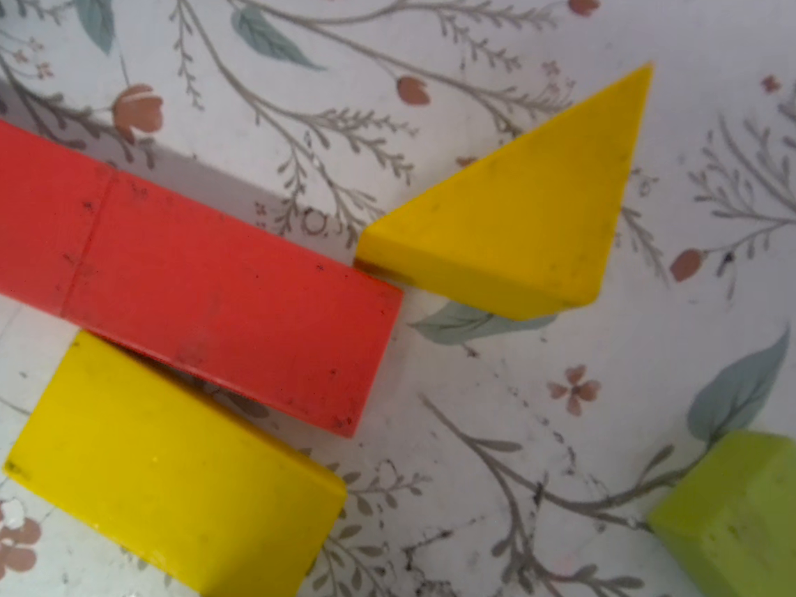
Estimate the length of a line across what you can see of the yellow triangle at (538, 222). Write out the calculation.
True span: about 2.8 cm
Edges: (497, 150), (585, 305)
Span in pixels = sqrt((585 - 497)^2 + (305 - 150)^2) = 178 px
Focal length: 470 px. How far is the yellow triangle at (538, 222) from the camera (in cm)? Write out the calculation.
Depth = focal length * true span / span in pixels = 470 * 2.8 / 178 = 7.4 cm
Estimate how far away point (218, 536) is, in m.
0.091
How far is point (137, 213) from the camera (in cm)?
9.0
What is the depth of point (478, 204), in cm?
7.8
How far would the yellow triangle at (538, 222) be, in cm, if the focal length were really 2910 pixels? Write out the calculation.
Depth = focal length * true span / span in pixels = 2910 * 2.8 / 178 = 45.8 cm
